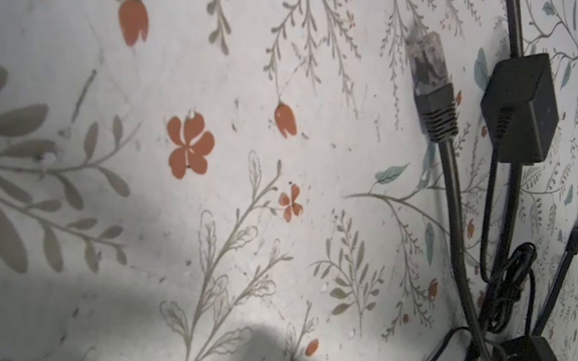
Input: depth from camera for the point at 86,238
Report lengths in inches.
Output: 3
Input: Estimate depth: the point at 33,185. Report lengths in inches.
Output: 3
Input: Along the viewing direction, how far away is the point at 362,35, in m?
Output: 0.17
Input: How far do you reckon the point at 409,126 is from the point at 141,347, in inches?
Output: 6
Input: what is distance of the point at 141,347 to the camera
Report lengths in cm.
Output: 10
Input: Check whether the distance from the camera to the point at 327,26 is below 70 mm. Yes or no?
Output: no
